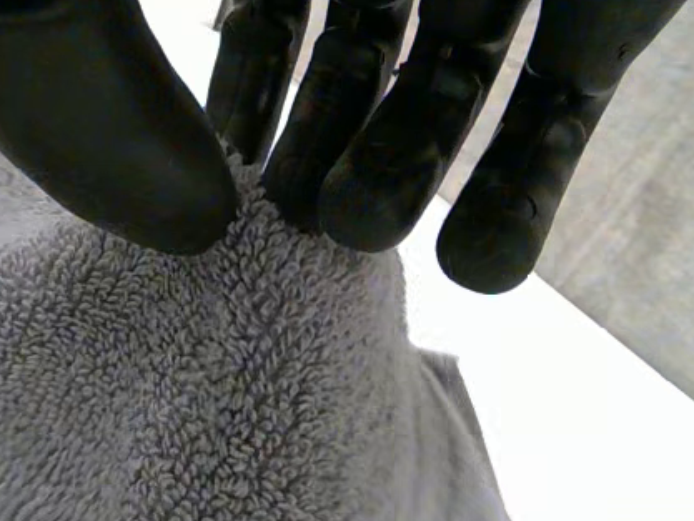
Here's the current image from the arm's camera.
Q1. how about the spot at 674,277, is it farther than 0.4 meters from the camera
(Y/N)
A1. Y

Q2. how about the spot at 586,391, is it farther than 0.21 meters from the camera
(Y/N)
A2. Y

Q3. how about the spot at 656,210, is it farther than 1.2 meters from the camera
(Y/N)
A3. N

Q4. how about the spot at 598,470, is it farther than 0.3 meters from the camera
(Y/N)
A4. Y

